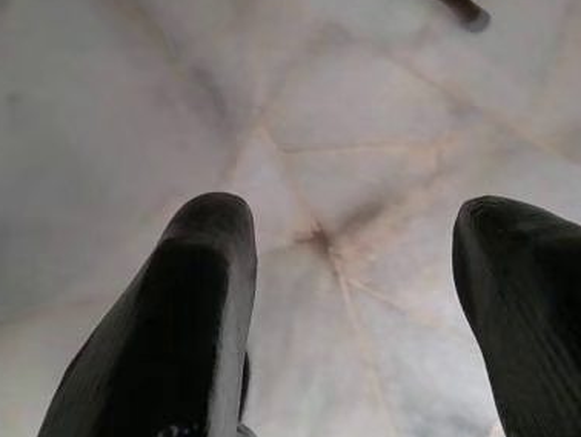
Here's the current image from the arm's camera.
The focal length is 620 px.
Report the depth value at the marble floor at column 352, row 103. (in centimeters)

Around 68.1 cm.

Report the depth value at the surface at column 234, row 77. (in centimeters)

Around 67.0 cm.

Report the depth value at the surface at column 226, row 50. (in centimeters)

Around 67.2 cm.

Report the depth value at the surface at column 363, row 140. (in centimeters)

Around 67.8 cm.

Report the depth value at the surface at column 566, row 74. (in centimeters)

Around 71.5 cm.

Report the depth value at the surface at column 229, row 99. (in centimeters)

Around 66.7 cm.

